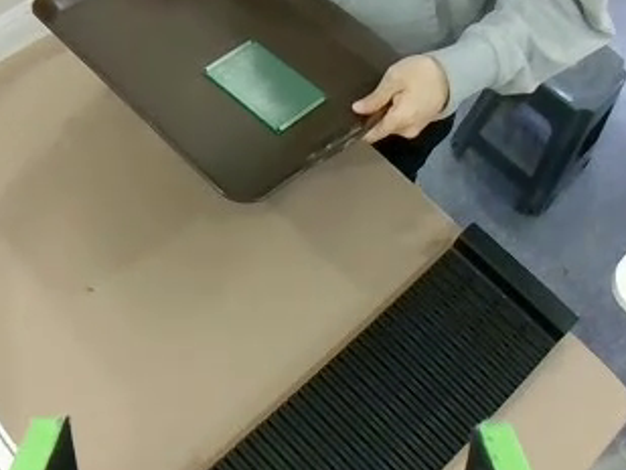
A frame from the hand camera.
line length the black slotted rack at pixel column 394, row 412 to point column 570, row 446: 224 mm.
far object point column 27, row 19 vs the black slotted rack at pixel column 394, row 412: Point column 27, row 19.
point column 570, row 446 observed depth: 809 mm.
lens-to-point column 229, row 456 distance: 763 mm.
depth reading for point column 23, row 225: 889 mm.
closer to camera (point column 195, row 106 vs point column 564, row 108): Point column 195, row 106.
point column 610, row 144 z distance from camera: 2113 mm.
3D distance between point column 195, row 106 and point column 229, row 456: 385 mm.
